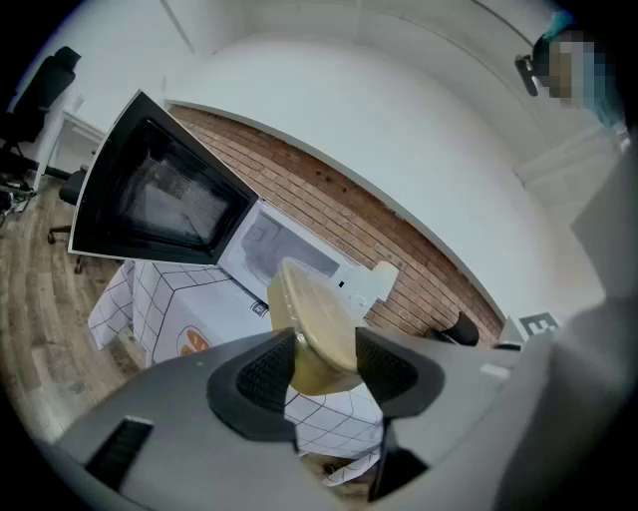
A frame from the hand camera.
### What's the z-distance of the spot at pixel x=423, y=249 from the camera?
A. 1419 millimetres
B. 502 millimetres
C. 844 millimetres
C. 844 millimetres

### What's the z-distance of the spot at pixel x=434, y=170 from the camera?
A. 685 millimetres
B. 1506 millimetres
A. 685 millimetres

### What's the z-distance of the spot at pixel x=285, y=337 from the camera?
A. 29 millimetres
B. 48 millimetres
C. 81 millimetres
C. 81 millimetres

### What's the z-distance of the spot at pixel x=446, y=243 from the camera?
A. 705 millimetres
B. 334 millimetres
A. 705 millimetres

### What's the z-distance of the spot at pixel x=364, y=308 from the camera?
A. 355 millimetres
B. 773 millimetres
A. 355 millimetres

### What's the z-distance of the spot at pixel x=408, y=157 from the camera?
A. 494 millimetres
B. 695 millimetres
B. 695 millimetres

### Is the gap between the camera and the spot at pixel x=306, y=352 smaller than 50 millimetres?
A. No
B. Yes
A. No

